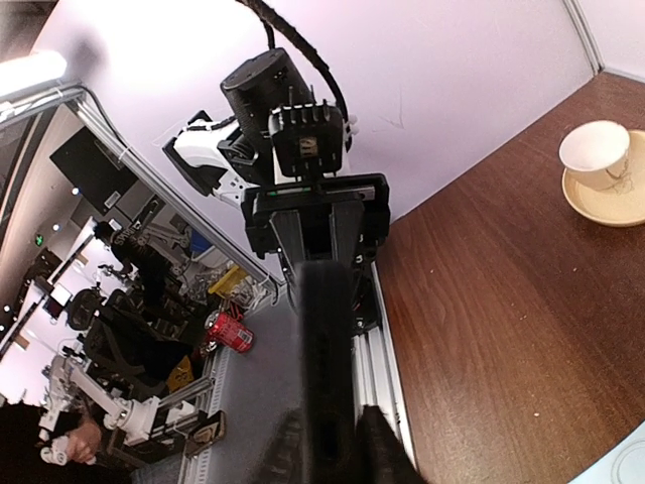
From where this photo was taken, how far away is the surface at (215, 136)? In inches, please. 15.2 inches
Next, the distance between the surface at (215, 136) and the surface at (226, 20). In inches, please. 13.8 inches
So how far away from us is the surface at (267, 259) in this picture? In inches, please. 34.1 inches
